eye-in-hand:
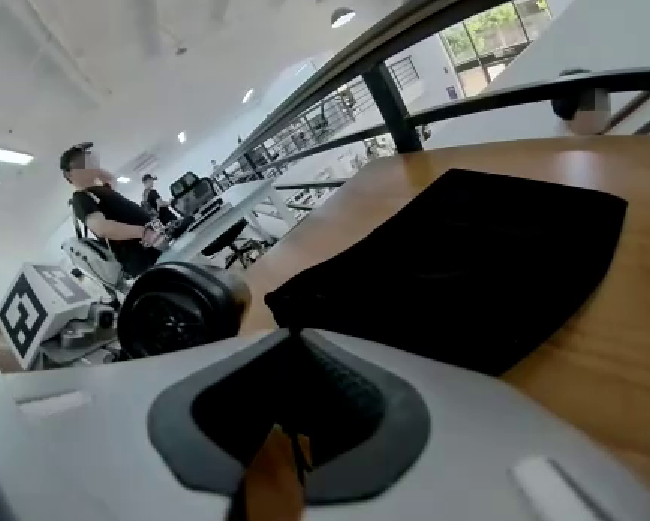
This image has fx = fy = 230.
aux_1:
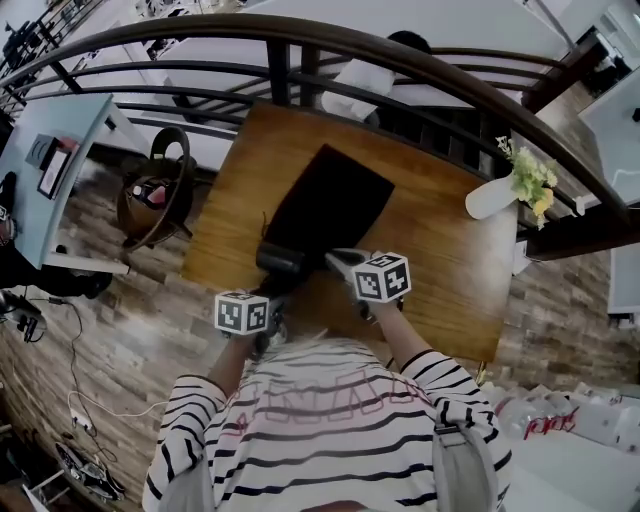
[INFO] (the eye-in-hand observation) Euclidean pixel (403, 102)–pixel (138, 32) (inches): 183
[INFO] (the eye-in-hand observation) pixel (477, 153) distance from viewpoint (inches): 14
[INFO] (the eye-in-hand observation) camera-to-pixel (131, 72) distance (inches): 85
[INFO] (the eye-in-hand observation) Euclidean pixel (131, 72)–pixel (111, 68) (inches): 14
